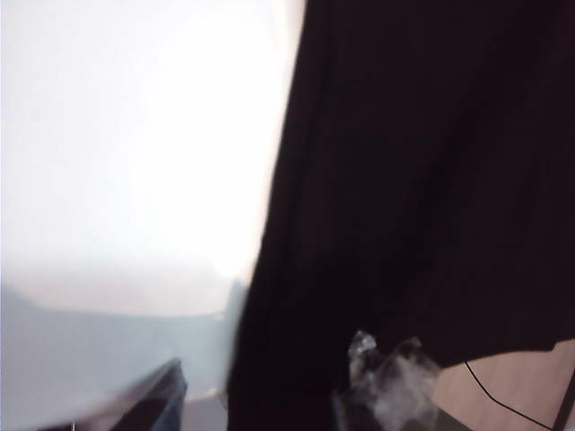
Compared with pixel (28, 114), is pixel (173, 263) farther from the camera? Write 1 for yes and 0 for no.
1
the depth at pixel (153, 48)?
around 0.079 meters
Find the distance between pixel (105, 282) and the camera.
around 0.088 meters
need distance pixel (105, 282) to pixel (153, 48)
around 0.049 meters
From the camera's point of view, is pixel (19, 198) more than 0.042 meters away? Write 1 for yes and 0 for no.
1
